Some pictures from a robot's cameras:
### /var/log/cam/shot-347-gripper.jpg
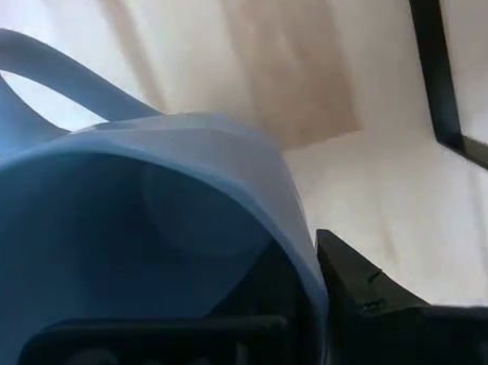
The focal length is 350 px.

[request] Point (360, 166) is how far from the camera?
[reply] 0.163 m
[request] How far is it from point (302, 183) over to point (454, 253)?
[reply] 0.083 m
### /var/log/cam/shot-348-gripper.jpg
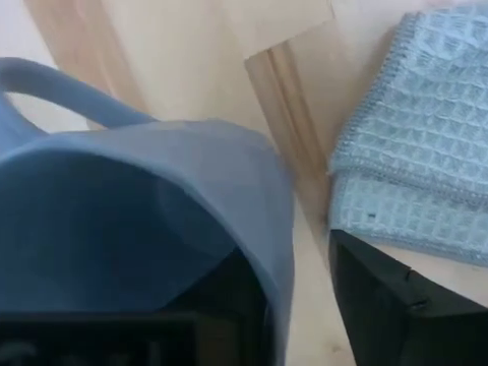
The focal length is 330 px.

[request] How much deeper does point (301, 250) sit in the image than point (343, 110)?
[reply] 0.024 m
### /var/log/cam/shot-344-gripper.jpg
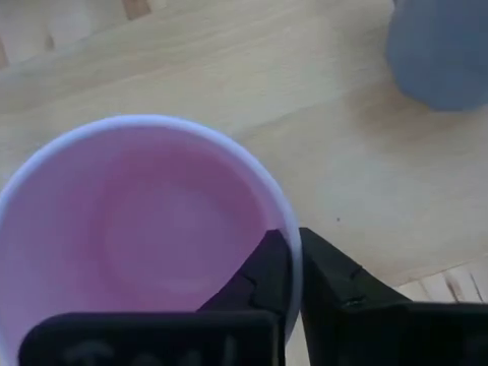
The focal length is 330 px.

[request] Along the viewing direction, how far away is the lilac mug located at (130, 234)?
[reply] 0.129 m
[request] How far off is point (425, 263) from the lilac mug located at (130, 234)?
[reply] 0.142 m
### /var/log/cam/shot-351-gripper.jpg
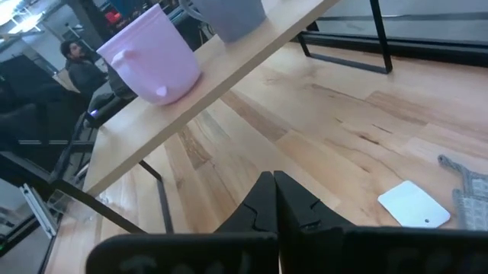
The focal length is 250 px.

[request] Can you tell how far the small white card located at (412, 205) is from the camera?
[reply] 0.223 m
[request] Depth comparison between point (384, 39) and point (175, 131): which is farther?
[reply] point (384, 39)
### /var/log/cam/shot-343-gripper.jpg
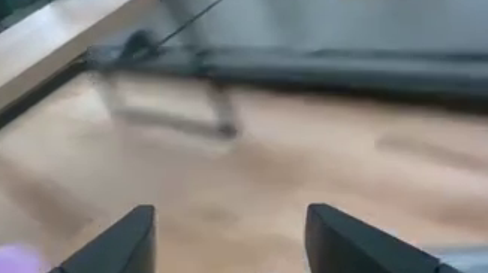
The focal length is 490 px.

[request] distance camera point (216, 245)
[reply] 0.325 m
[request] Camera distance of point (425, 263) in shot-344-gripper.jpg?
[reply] 0.164 m
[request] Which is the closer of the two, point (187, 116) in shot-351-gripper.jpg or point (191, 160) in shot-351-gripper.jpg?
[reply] point (187, 116) in shot-351-gripper.jpg
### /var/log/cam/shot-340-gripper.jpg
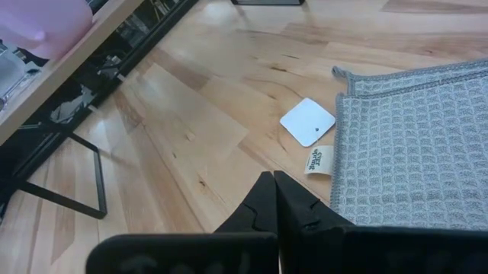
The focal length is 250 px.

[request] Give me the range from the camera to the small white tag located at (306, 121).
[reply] 0.223 m
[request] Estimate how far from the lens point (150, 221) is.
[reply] 0.268 m
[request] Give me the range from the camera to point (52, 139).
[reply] 0.640 m
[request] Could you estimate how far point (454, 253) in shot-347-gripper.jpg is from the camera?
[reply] 0.165 m
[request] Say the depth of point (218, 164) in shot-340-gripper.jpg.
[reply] 0.258 m
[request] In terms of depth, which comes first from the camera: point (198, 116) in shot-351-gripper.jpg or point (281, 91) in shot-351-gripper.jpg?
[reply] point (281, 91) in shot-351-gripper.jpg
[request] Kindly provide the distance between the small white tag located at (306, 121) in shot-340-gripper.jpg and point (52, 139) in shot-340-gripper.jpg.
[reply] 0.698 m
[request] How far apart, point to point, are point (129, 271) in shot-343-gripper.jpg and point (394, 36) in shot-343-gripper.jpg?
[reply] 1.911 m
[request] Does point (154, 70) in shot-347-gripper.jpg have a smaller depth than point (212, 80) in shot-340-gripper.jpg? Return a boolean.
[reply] true
